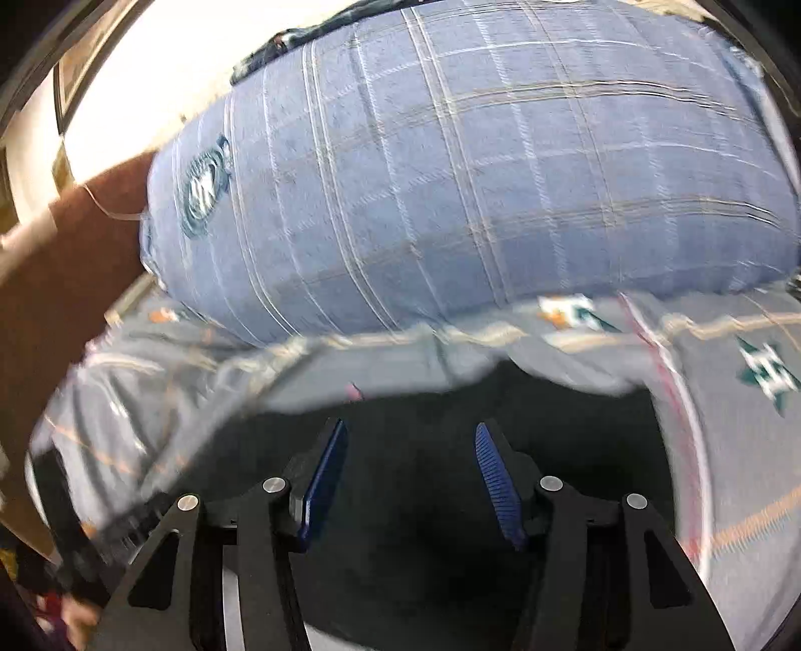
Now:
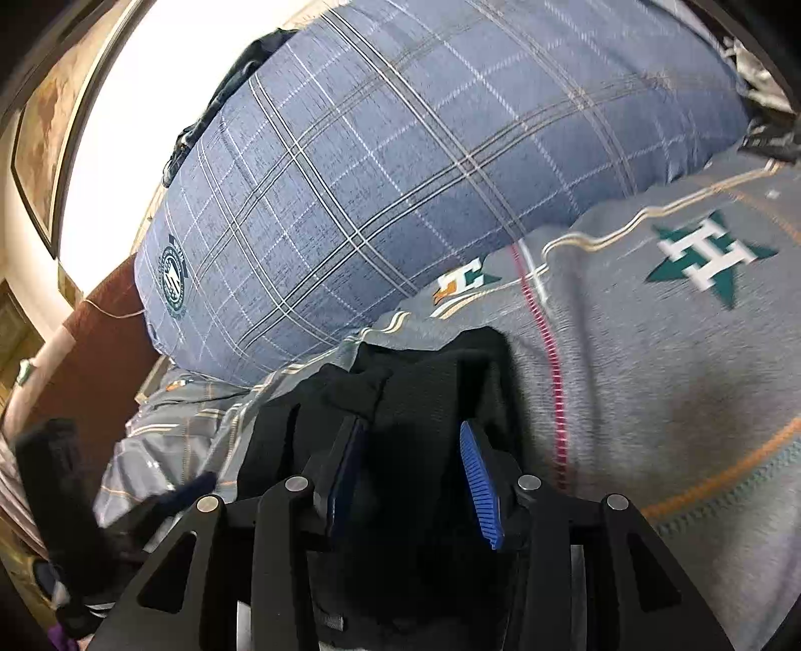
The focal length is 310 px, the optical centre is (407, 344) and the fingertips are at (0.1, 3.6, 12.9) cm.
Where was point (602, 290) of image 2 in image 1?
[707, 375]
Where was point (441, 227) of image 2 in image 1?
[567, 257]
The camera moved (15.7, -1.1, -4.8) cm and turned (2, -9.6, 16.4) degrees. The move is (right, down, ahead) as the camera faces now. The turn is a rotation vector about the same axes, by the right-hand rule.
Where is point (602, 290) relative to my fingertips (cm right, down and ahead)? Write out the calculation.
In image 1: (707, 375)
Lens distortion: too large to triangulate
Depth ≈ 17.0 cm
Right of the camera ≈ 12.6 cm
Down from the camera ≈ -3.5 cm
Offset = (right, down, depth) − fingertips = (12.6, -3.5, 17.0) − (0.1, 3.6, 12.9) = (12.5, -7.1, 4.1) cm
Is that point where the fingertips would close? no
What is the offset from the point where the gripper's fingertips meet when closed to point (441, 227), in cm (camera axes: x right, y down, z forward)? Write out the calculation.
In image 1: (567, 257)
Lens distortion: too large to triangulate
Depth ≈ 32.7 cm
Right of the camera ≈ 3.8 cm
Down from the camera ≈ -13.1 cm
Offset = (right, down, depth) − fingertips = (3.8, -13.1, 32.7) − (0.1, 3.6, 12.9) = (3.7, -16.7, 19.8) cm
Is that point where the fingertips would close? no
